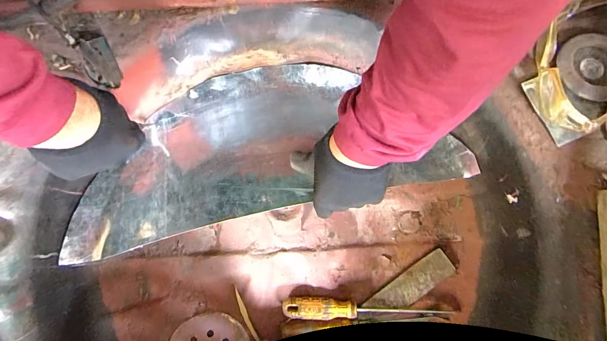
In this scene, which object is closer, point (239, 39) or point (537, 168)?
point (537, 168)

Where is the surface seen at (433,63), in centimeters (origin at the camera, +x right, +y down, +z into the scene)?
(8.7, -7.2, 22.8)

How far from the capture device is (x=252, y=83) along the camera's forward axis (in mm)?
574

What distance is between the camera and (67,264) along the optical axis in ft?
1.454

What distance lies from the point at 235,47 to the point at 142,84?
0.500 feet

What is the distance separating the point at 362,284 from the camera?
0.504 meters

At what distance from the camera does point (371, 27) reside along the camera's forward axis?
0.478 metres

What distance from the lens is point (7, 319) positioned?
375 millimetres

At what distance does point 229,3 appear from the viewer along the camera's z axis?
45.7cm

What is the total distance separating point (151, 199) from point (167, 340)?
20.1cm

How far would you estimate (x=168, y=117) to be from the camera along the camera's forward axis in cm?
55.2

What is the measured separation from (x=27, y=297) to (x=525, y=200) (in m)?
0.601

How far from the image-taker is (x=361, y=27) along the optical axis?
48.7cm

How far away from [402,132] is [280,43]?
329mm

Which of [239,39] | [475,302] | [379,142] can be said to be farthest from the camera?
[239,39]

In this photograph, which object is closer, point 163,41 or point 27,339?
point 27,339

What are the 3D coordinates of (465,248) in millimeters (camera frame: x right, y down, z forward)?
(242, 116, 508)

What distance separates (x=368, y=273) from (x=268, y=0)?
0.411m

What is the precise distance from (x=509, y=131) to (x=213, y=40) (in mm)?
427

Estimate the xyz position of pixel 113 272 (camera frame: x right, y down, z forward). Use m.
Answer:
(-0.285, 0.153, 0.511)

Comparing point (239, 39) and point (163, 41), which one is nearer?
point (163, 41)

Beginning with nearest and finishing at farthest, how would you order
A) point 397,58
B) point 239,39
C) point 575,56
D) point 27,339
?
point 397,58 → point 27,339 → point 575,56 → point 239,39

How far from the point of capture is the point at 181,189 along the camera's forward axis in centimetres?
48.7
